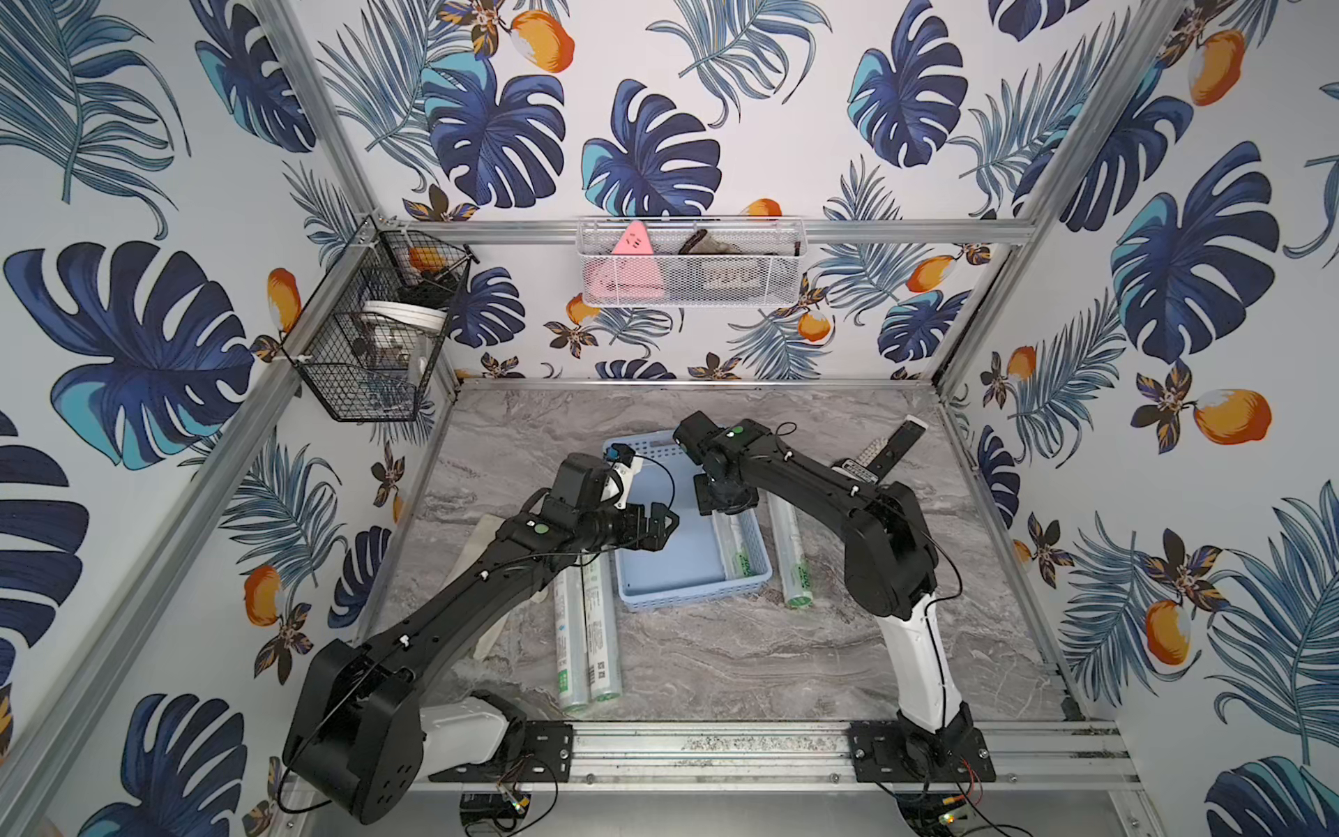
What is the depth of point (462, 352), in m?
1.211
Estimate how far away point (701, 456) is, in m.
0.786
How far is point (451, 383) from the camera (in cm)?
122.9
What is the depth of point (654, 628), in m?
0.880
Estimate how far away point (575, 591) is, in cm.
88.1
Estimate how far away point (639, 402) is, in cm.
120.6
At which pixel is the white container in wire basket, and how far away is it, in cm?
(414, 338), 81.8 cm
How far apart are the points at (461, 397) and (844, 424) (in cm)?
89.1
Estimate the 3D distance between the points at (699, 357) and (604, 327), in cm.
23.3
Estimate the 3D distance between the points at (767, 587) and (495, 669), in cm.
47.4
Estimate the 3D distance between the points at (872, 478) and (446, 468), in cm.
88.0
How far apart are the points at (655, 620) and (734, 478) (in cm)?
32.9
